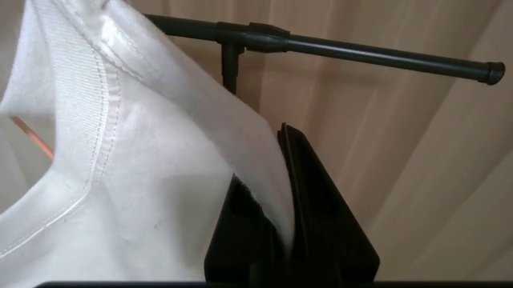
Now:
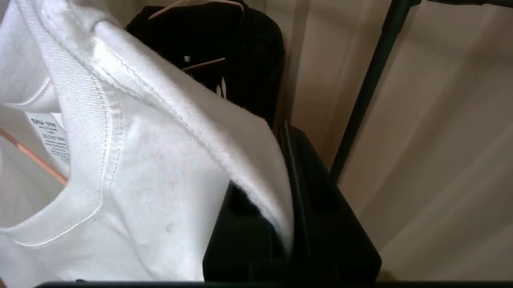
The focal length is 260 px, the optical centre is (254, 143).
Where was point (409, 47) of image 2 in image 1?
[270, 74]
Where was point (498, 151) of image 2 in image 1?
[360, 148]
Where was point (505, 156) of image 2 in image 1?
[365, 151]
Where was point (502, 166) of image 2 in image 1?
[366, 158]
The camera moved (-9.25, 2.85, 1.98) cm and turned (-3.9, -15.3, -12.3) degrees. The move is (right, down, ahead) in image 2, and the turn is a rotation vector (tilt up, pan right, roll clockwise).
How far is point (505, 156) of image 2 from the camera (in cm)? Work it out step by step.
Same point in image 1: (365, 151)
Lens distortion: too large to triangulate
Depth ~ 53.8 cm
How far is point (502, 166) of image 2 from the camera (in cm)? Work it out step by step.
Same point in image 1: (366, 158)
Lens distortion: too large to triangulate
Depth ~ 55.3 cm
